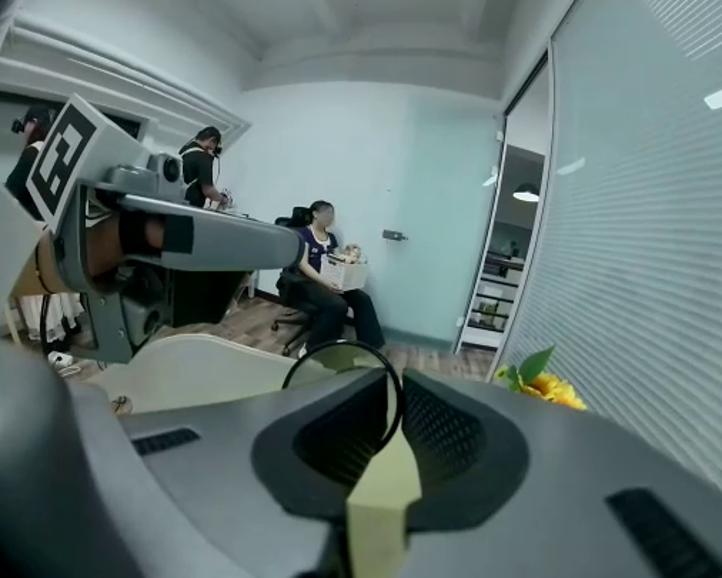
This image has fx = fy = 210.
> i need the depth for the surface at <590, 246>
0.40 meters.
> i need the depth for the surface at <321, 69>
1.49 meters.
> i need the depth for the surface at <470, 193>
1.42 meters.
